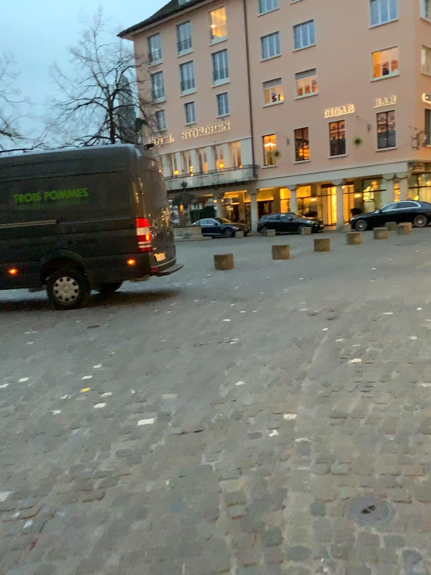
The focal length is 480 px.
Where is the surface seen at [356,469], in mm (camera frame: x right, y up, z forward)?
(724, -957, 2420)

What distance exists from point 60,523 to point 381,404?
2.11 m

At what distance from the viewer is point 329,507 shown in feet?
6.99

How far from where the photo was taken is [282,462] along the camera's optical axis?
2.55m

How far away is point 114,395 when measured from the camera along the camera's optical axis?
3.80 meters

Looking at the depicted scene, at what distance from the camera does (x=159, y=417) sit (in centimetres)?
330

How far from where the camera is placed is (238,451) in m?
2.72

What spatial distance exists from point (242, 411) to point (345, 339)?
6.32ft

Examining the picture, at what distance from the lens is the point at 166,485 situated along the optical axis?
2.44m

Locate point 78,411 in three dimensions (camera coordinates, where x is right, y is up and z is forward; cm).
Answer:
(-101, -97, 355)

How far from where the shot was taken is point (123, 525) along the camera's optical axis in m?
2.13

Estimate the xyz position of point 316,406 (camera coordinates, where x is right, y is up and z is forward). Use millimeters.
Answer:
(699, -859, 3262)

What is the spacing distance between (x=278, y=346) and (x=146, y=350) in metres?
1.38

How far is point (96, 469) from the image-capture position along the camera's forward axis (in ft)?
8.73

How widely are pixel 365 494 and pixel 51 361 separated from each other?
356 cm

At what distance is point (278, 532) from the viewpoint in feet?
6.54

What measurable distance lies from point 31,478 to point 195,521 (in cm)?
106
